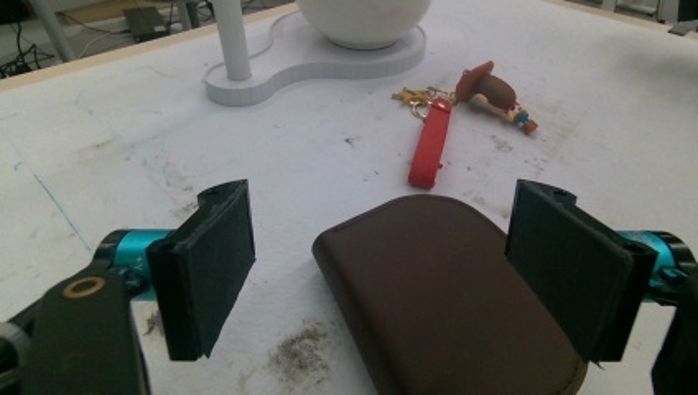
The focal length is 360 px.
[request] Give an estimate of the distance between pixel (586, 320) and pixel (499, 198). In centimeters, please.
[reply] Looks like 16.6 cm.
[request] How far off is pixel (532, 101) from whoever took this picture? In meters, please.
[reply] Roughly 0.325 m.
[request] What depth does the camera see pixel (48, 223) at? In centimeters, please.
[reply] I'd estimate 20.0 cm.
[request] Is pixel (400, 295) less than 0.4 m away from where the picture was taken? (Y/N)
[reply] Y
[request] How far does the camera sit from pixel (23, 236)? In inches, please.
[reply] That's 7.6 in.
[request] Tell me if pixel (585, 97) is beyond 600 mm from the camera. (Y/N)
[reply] N
